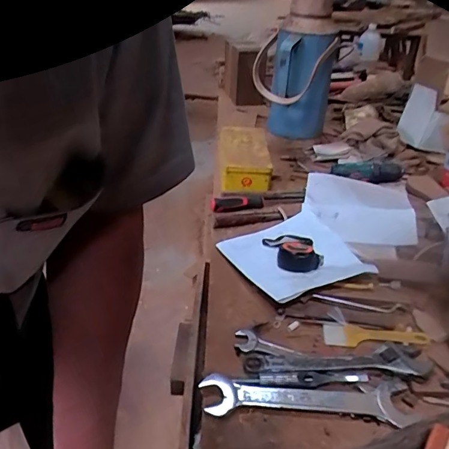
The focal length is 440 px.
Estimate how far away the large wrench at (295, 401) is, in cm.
53.5
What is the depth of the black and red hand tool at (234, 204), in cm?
91.6
